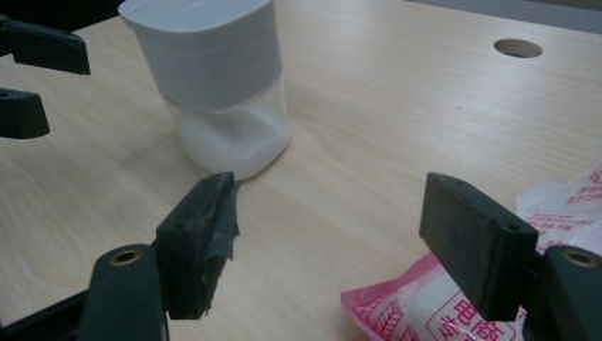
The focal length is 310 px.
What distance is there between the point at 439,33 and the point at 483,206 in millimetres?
393

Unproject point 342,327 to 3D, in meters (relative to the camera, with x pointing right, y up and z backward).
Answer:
(0.022, -0.082, -0.161)

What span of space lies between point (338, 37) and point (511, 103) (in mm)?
221

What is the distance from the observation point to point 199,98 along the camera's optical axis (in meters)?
0.182

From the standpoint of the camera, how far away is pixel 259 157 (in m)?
0.230

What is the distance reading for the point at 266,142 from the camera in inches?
9.05

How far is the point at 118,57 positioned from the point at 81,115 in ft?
0.432

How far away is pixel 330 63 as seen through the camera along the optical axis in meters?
0.359

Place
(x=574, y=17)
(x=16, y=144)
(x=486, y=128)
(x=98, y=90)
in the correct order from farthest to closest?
(x=574, y=17), (x=98, y=90), (x=16, y=144), (x=486, y=128)

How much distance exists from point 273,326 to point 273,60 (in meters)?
0.155

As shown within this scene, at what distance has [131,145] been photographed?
27.9 centimetres

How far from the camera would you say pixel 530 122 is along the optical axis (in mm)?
262

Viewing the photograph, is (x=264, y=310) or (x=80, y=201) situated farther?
(x=80, y=201)

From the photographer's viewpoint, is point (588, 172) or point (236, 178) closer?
point (588, 172)

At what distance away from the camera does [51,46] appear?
188mm

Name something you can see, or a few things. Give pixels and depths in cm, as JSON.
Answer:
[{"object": "bag", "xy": [433, 304], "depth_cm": 13.3}]

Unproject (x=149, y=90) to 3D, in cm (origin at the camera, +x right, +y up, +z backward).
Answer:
(-16.9, 9.0, -34.5)

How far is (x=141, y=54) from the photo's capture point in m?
0.410
